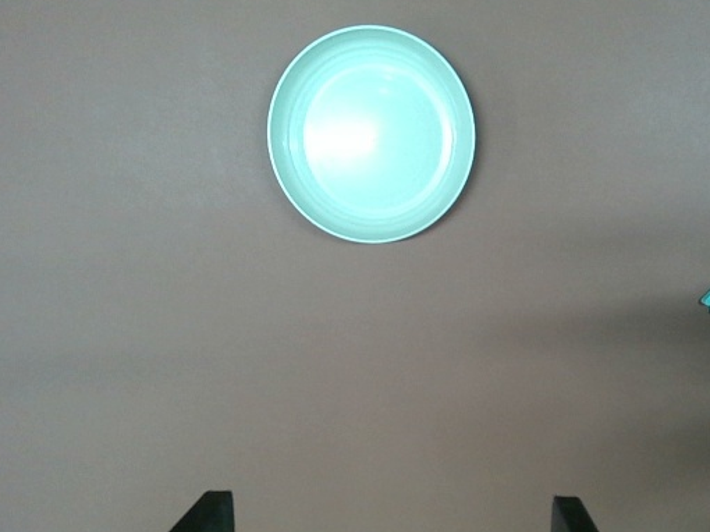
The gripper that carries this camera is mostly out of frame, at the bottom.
* **L/R of the mint green plate at (372, 128) w.r.t. gripper:** left
* **vertical error from the tool axis to the mint green plate at (372, 128), wrist view:** 21.7cm up
* **the mint green plate at (372, 128) approach depth from the gripper tips:** 38.8cm
